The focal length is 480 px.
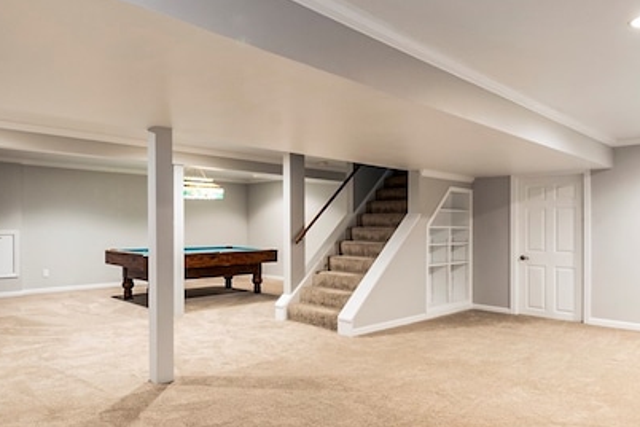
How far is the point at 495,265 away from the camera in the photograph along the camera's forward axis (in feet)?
23.4

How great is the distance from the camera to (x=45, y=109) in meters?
3.18

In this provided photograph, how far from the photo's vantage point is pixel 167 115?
3.35m

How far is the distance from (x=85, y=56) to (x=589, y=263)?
246 inches

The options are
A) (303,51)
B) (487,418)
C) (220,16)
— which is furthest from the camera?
(487,418)

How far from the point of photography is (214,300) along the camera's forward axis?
7591 millimetres

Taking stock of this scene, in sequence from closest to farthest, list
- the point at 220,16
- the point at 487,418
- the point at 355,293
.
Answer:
the point at 220,16 < the point at 487,418 < the point at 355,293

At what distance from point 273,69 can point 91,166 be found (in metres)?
7.40

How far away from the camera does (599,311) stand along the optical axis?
246 inches

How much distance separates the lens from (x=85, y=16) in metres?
1.68

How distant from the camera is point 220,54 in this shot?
208 centimetres

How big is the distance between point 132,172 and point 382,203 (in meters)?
5.04

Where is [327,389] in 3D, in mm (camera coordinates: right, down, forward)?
(45, 1324, 3581)

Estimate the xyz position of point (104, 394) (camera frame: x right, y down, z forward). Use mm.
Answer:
(-1562, 1305, 3318)

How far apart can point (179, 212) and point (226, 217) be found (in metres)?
4.74

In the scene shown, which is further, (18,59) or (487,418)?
(487,418)

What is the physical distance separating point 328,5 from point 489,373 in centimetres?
323

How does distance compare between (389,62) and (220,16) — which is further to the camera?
(389,62)

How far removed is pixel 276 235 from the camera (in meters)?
10.8

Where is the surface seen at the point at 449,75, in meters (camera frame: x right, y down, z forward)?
(0.81, -0.87, 3.19)

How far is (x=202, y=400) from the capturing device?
3.27m

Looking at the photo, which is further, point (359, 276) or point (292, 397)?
point (359, 276)

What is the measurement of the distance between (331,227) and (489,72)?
7.07m
